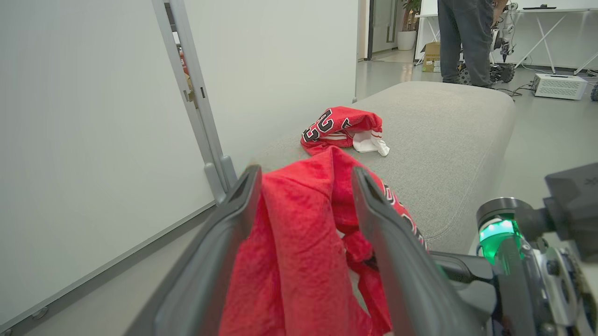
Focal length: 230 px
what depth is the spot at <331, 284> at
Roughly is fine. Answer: Approximately 11 centimeters
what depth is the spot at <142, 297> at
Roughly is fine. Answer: Approximately 64 centimeters
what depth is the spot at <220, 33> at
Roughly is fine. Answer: Approximately 74 centimeters
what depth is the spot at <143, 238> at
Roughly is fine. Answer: Approximately 74 centimeters
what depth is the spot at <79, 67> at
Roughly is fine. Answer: Approximately 51 centimeters
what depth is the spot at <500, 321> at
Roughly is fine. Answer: Approximately 12 centimeters
